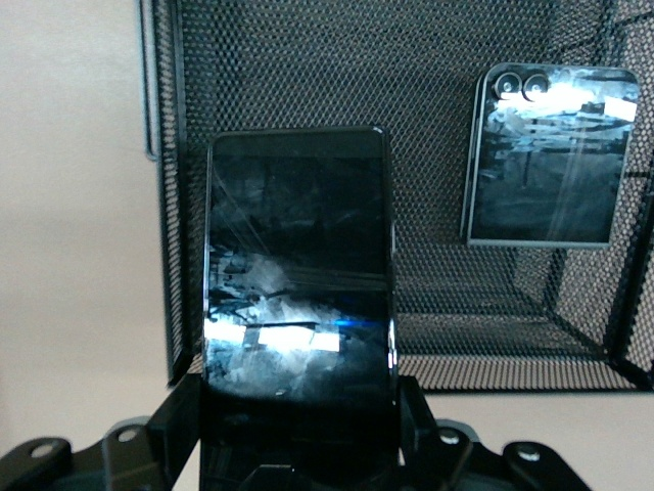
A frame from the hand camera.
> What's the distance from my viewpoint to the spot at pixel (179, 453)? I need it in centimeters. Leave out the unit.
12.9
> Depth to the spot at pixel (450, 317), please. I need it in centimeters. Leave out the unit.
27.7
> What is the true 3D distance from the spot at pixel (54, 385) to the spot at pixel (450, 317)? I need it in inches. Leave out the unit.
13.6
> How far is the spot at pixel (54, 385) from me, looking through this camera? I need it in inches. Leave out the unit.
13.8
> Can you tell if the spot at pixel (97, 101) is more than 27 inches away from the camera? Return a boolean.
false
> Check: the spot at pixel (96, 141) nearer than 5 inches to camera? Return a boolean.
false
